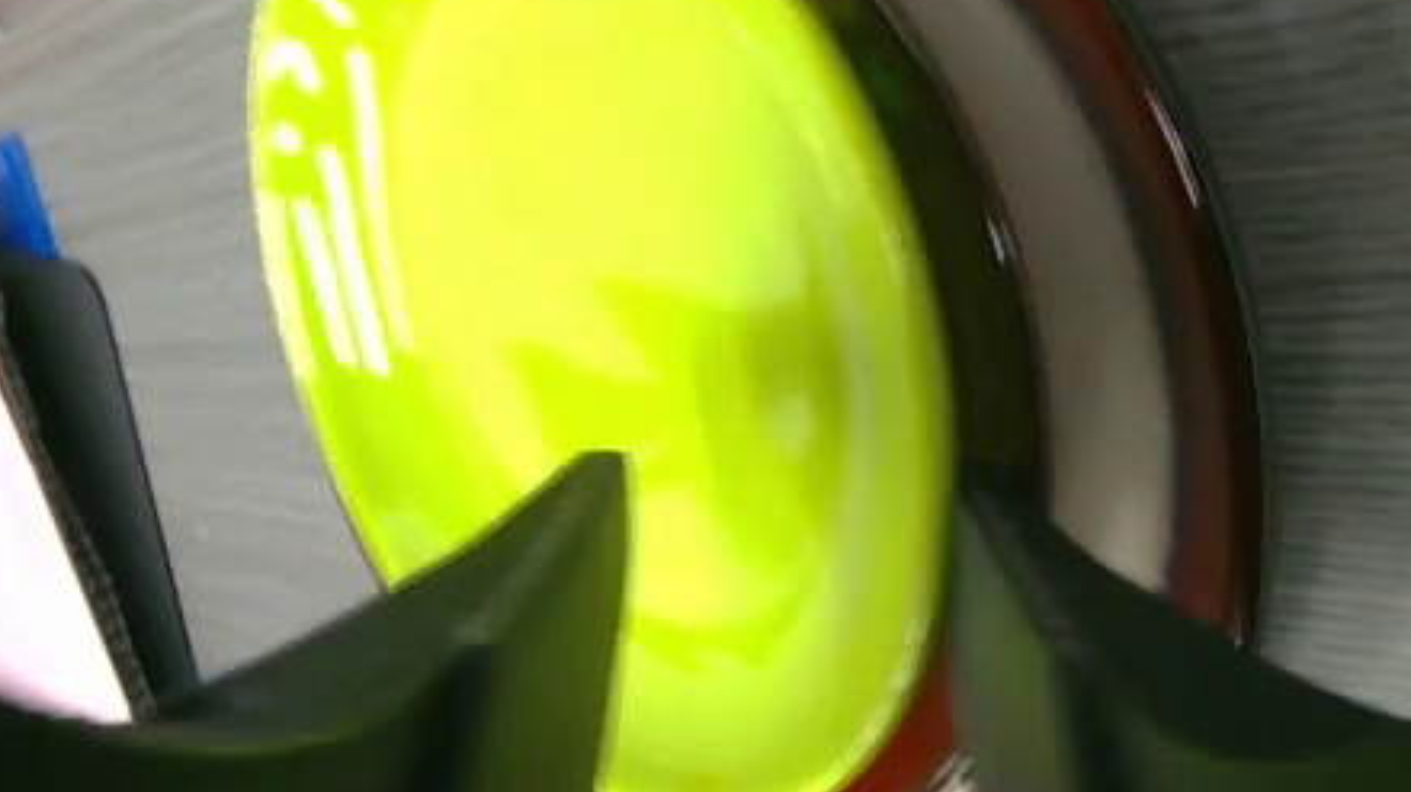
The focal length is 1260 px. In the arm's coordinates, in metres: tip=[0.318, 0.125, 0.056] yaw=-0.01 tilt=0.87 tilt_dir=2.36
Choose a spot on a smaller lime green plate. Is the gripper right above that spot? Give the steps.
Smaller lime green plate: at (582, 200)
Going straight down, the gripper lands at: (792, 480)
Error right in the picture ≈ -0.039 m
Error up in the picture ≈ 0.029 m
Picture right, in the arm's axes = (cos(yaw), sin(yaw)) = (cos(-0.01), sin(-0.01)) = (1.000, -0.010)
Picture up, in the arm's axes = (-sin(yaw), cos(yaw)) = (0.010, 1.000)
Move = error right * picture right + error up * picture up = -0.039 * (1.000, -0.010) + 0.029 * (0.010, 1.000) = (-0.039, 0.029) m
Target = tip + move = (0.318, 0.125) + (-0.039, 0.029) = (0.279, 0.154) m
Distance to move = sqrt((-0.039)^2 + 0.029^2) = 0.049 m
Lined up (within 0.02 m)? 0.049 >= 0.02, so no
